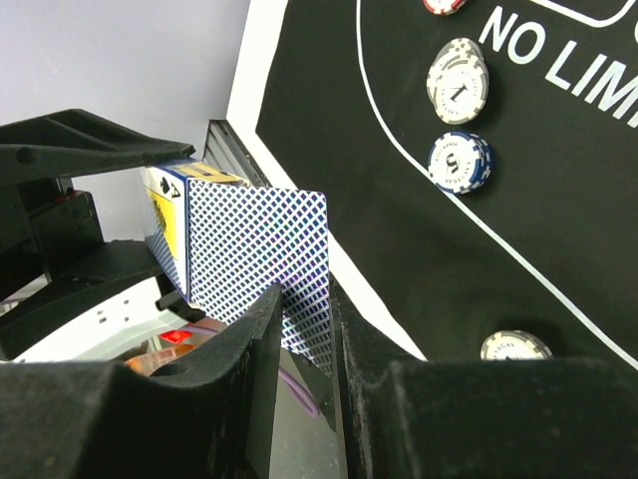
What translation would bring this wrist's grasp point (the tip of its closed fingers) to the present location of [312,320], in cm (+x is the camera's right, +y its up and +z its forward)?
(0.3, -1.1, 0.1)

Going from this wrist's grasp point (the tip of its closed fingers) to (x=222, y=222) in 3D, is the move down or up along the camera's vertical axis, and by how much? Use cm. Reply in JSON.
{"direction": "up", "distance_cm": 2.8}

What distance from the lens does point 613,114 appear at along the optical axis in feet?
0.66

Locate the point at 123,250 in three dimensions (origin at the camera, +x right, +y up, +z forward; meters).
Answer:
(-0.138, -0.007, 0.270)

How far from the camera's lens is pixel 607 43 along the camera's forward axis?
20.0 cm

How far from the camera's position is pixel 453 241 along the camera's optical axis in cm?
29.2

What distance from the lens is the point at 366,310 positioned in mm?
384

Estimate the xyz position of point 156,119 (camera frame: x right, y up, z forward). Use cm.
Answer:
(-25.2, 18.6, 59.2)

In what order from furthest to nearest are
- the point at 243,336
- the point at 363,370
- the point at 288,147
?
the point at 288,147, the point at 243,336, the point at 363,370

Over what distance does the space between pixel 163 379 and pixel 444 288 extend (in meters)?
0.27

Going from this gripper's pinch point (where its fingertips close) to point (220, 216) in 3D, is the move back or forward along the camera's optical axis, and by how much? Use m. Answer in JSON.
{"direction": "forward", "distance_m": 0.020}

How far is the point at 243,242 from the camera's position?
0.17 metres

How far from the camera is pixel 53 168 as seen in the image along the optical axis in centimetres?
20.4

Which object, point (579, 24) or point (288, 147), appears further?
point (288, 147)

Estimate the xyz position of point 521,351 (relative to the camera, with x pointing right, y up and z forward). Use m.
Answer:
(0.119, -0.066, 0.231)

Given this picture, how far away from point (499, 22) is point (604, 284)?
0.558 feet

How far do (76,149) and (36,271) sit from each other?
3.44 inches

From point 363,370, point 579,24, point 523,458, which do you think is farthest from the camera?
point 579,24

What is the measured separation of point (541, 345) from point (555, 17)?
19.0 centimetres

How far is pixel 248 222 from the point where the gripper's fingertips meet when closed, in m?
0.04

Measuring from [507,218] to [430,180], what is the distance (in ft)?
0.23

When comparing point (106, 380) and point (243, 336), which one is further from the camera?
point (243, 336)

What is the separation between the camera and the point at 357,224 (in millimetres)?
379

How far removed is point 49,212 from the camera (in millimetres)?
241

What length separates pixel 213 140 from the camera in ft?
2.11

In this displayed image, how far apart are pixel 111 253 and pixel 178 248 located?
0.332 feet

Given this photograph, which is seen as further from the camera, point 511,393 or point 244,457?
point 244,457
